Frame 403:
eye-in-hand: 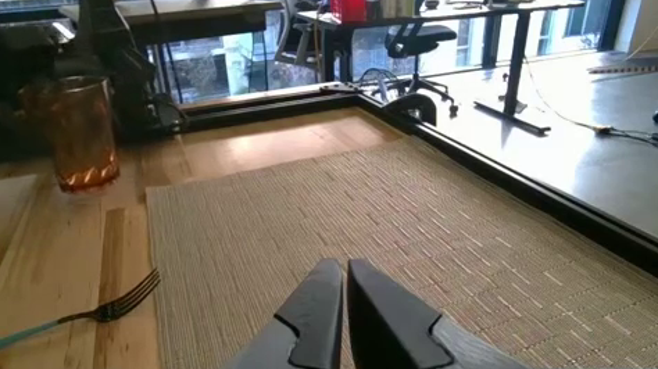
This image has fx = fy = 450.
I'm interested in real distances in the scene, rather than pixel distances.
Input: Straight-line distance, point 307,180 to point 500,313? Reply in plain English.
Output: They're about 27.0 centimetres apart.
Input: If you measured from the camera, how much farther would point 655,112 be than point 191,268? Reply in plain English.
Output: It's 262.2 centimetres farther away.
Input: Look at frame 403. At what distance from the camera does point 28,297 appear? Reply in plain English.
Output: That's 34.1 centimetres.
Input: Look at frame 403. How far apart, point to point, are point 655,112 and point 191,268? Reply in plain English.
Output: About 345.5 centimetres, straight-line.
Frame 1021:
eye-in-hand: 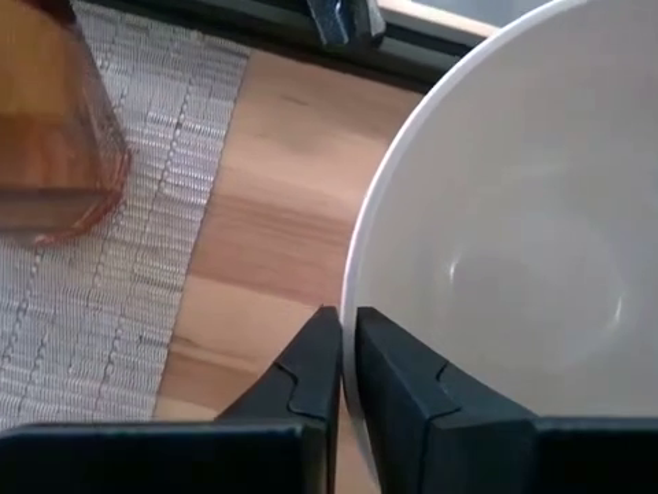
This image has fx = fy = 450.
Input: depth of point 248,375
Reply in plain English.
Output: It's 15.6 centimetres away.
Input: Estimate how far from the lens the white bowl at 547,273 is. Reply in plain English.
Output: About 14.0 centimetres from the camera.
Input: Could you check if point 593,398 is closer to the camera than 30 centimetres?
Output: Yes
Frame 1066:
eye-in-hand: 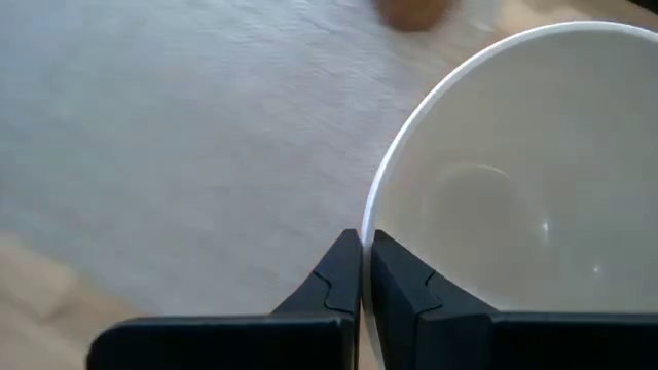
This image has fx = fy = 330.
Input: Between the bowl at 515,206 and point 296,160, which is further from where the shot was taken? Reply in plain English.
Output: It's point 296,160.
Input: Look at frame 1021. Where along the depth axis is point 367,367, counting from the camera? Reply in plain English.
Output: I'd estimate 8.9 centimetres.
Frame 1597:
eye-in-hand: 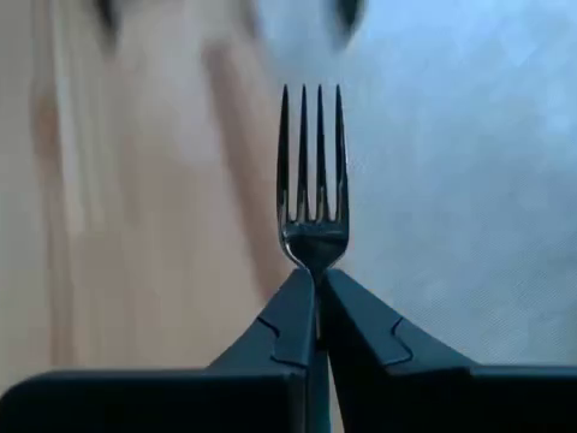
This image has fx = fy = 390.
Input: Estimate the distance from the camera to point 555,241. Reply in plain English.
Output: I'd say 21.2 centimetres.
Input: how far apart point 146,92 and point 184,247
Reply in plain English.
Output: Approximately 10.2 centimetres.
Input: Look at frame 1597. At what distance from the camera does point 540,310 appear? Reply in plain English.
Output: About 19.7 centimetres from the camera.
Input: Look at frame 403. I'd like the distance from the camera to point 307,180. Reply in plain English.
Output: The camera is 52.8 centimetres from point 307,180.
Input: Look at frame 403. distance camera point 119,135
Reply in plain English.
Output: Maybe 64.8 centimetres.
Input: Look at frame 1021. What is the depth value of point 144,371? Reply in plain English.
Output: Roughly 15.2 centimetres from the viewpoint.
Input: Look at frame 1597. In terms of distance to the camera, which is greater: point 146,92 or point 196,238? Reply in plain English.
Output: It would be point 146,92.
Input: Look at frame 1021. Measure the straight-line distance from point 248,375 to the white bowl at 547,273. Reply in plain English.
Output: Somewhere around 10.4 centimetres.
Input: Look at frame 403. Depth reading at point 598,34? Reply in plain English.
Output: 435.5 centimetres or so.
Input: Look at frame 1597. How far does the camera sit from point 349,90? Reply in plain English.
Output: The camera is 24.3 centimetres from point 349,90.
